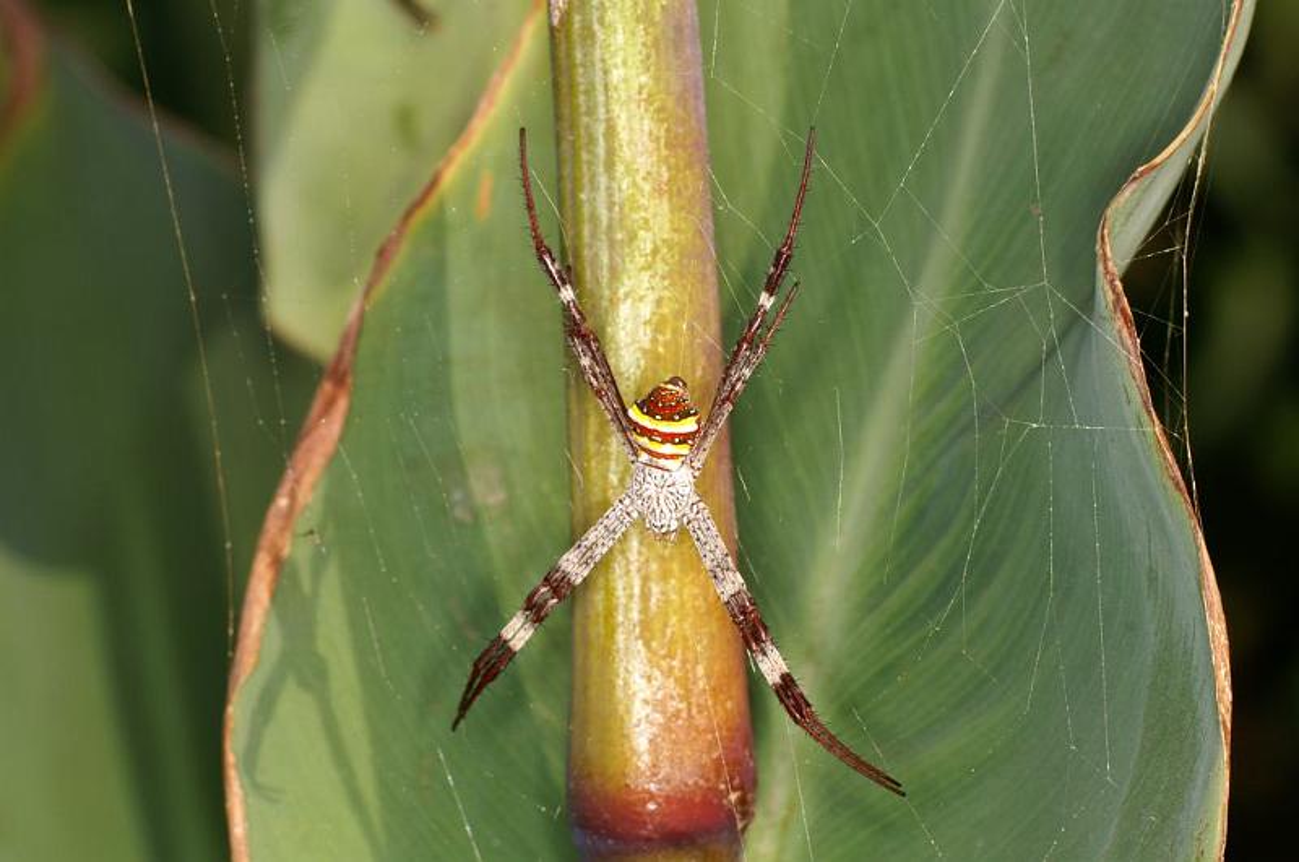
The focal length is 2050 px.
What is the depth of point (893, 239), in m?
0.130
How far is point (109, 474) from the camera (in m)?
0.160
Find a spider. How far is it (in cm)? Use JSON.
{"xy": [666, 479], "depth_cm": 12.7}
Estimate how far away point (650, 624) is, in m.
0.117
